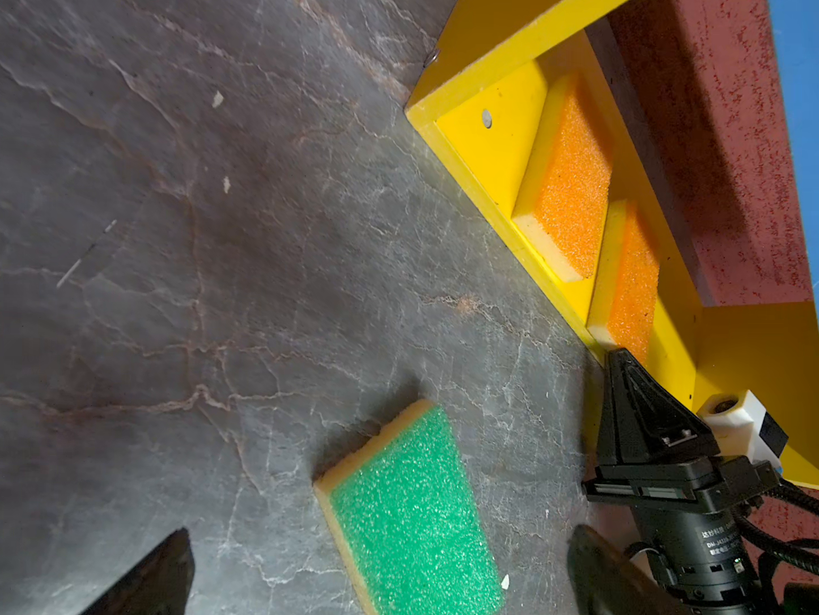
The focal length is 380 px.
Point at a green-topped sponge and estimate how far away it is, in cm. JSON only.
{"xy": [394, 495], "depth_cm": 16.7}
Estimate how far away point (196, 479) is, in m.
0.135
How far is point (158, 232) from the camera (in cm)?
12.9
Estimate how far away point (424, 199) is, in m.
0.209
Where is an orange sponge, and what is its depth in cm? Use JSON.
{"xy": [560, 209], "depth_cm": 23.7}
